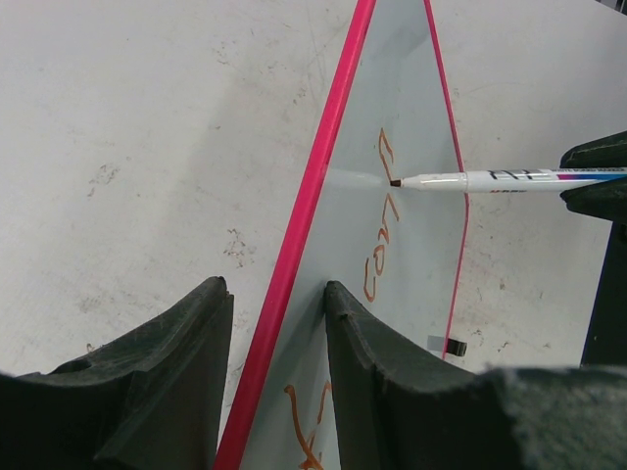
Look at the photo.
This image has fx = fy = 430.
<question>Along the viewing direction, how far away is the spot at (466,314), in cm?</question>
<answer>41.6 cm from the camera.</answer>
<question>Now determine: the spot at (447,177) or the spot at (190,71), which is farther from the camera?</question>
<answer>The spot at (190,71) lies farther out.</answer>
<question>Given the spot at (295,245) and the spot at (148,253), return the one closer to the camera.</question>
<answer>I'd say the spot at (295,245).</answer>
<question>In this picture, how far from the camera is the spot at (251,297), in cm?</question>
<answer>That's 38.3 cm.</answer>
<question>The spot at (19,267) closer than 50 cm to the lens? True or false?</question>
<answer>true</answer>
